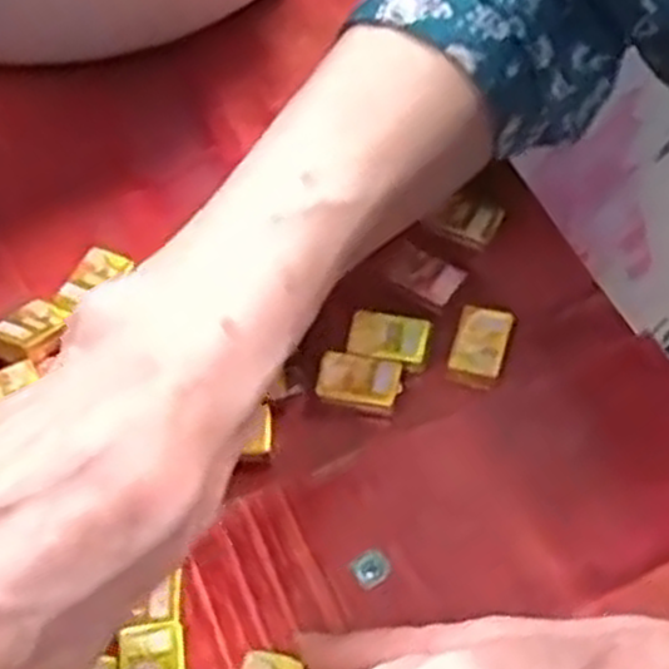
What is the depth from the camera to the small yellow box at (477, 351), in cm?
31.3
